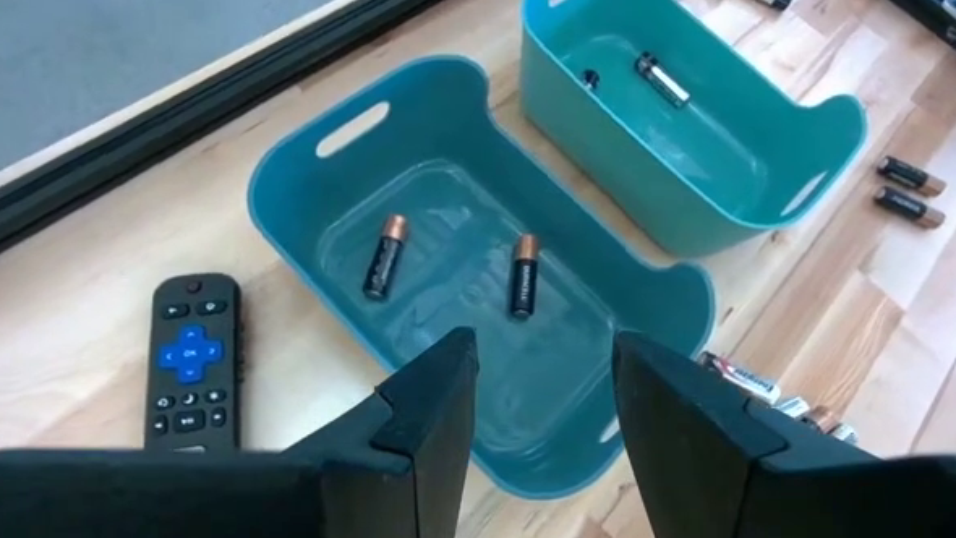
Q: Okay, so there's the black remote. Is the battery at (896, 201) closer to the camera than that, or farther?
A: farther
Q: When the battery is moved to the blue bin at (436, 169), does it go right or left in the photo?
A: left
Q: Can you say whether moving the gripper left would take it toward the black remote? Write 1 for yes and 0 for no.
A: 1
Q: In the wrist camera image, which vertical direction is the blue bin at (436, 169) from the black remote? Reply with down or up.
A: up
